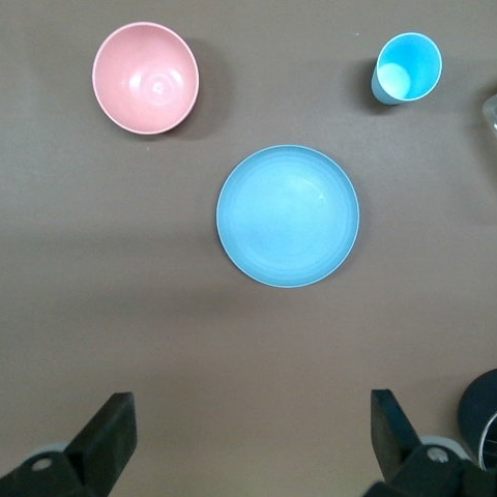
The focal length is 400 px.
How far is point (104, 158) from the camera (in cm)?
57.6
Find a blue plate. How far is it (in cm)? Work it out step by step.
Pixel: (289, 206)
Opposite edges: (216, 216), (358, 216)
Size in pixels = 358 - 216 = 142 px
Real size ≈ 20.2 cm
Depth = focal length * real size / size in pixels = 400 * 20.2 / 142 = 56.9 cm
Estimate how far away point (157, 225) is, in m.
0.590
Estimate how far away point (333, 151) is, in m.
0.570
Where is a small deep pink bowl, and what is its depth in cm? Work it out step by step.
Pixel: (146, 69)
Opposite edges: (145, 22), (145, 134)
Size in pixels = 134 - 22 = 112 px
Real size ≈ 13.8 cm
Depth = focal length * real size / size in pixels = 400 * 13.8 / 112 = 49.3 cm
